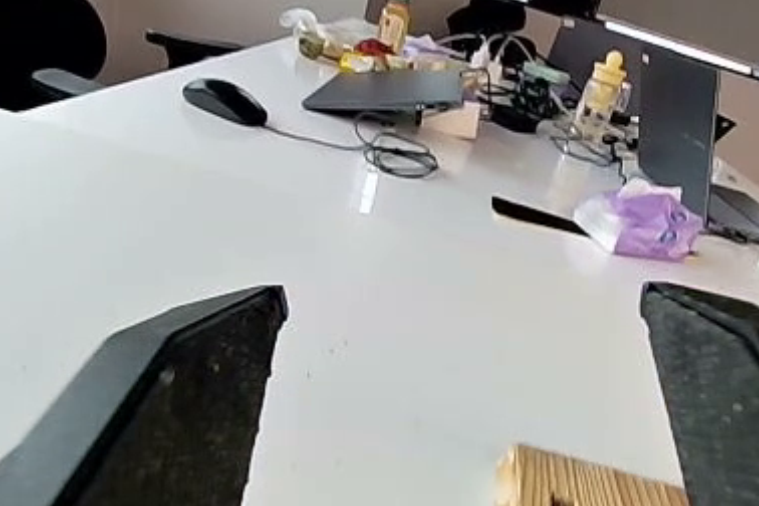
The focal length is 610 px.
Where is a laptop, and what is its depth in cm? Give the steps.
Location: (340, 99)
Endpoints: (314, 93), (462, 93)
Apparent size = 462 - 314 = 148 px
Real size ≈ 22.6 cm
Distance = focal length * real size / apparent size = 610 * 22.6 / 148 = 93.1 cm
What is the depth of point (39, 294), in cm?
34.3
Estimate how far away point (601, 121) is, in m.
1.33
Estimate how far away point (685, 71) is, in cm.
95.0
